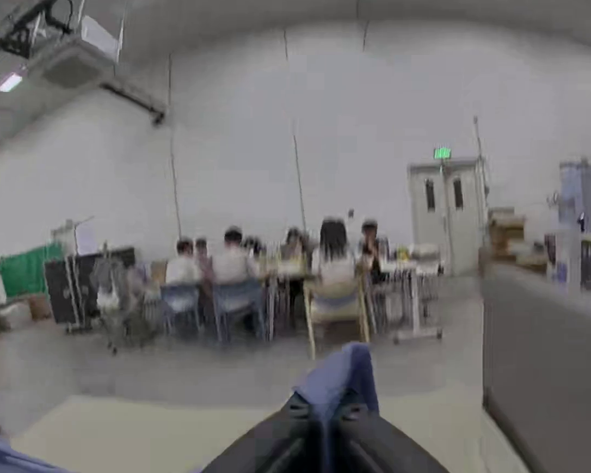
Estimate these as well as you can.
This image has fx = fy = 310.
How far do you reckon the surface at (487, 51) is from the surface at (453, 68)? 1.09 metres
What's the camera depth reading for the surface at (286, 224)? 5.98 metres
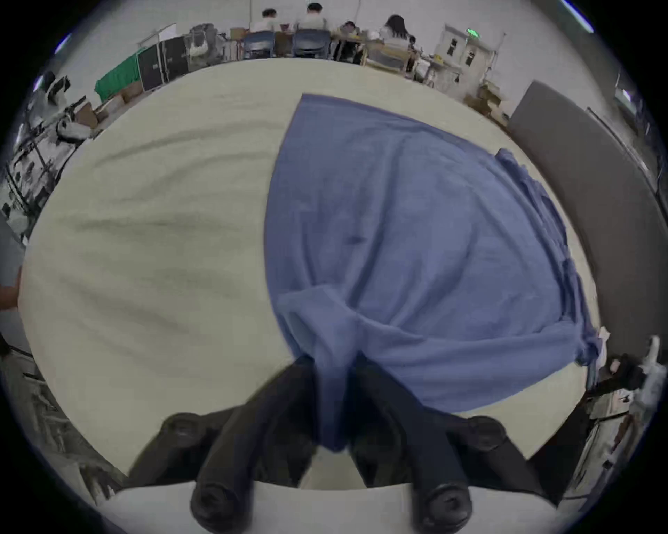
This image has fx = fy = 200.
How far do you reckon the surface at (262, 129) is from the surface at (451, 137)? 0.37 metres
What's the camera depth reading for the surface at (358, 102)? 0.30 metres
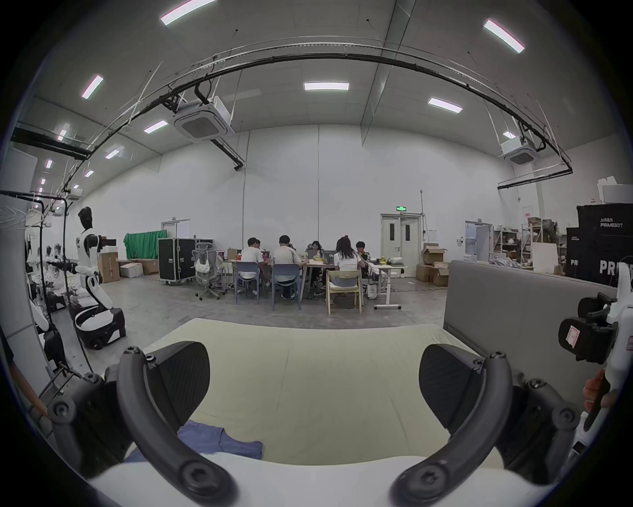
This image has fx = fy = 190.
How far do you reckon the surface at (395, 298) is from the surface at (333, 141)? 5.50 metres
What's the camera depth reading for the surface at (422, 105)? 3.98 metres
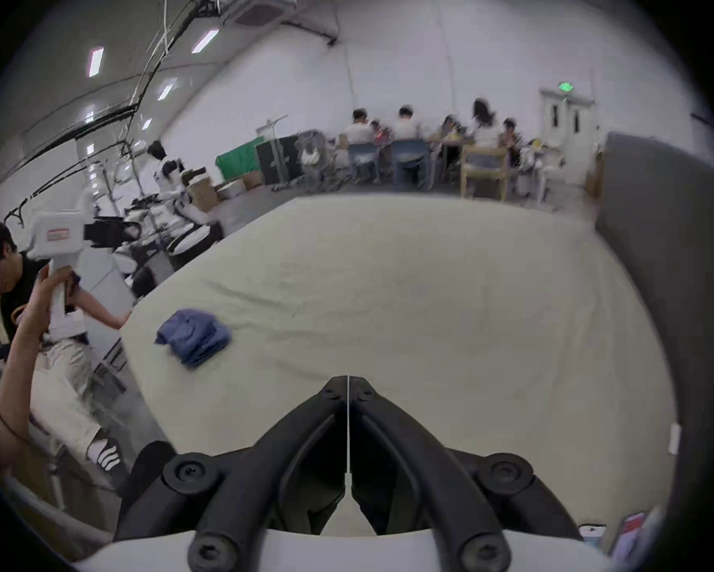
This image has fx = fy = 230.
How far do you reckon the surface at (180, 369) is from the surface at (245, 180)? 8.22 metres
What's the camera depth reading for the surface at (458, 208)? 1.00 metres
